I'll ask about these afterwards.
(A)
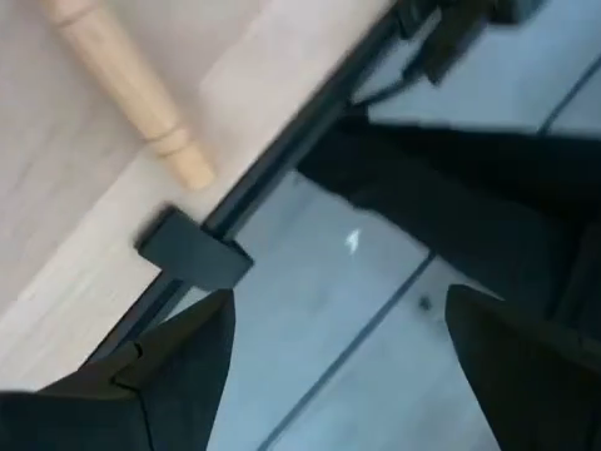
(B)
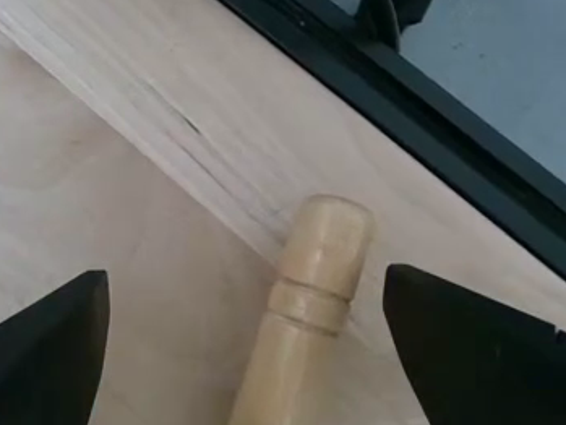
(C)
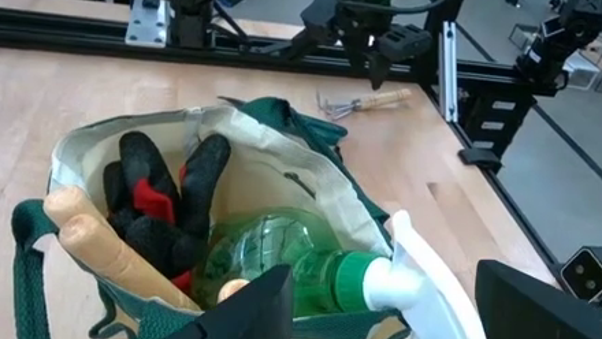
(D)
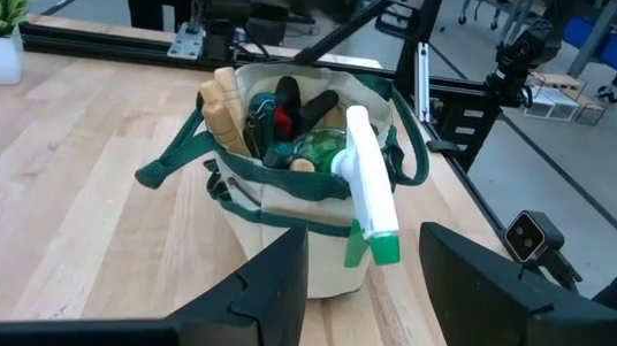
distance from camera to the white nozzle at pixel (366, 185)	198 mm
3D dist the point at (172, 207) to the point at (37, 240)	114 mm
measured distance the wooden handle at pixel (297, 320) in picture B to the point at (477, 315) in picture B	41 mm
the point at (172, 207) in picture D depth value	393 mm
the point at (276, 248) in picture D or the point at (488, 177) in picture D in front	the point at (276, 248) in picture D
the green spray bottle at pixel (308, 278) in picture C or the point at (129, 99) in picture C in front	the green spray bottle at pixel (308, 278) in picture C
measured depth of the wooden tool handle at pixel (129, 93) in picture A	134 mm
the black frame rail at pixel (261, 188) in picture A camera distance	193 mm
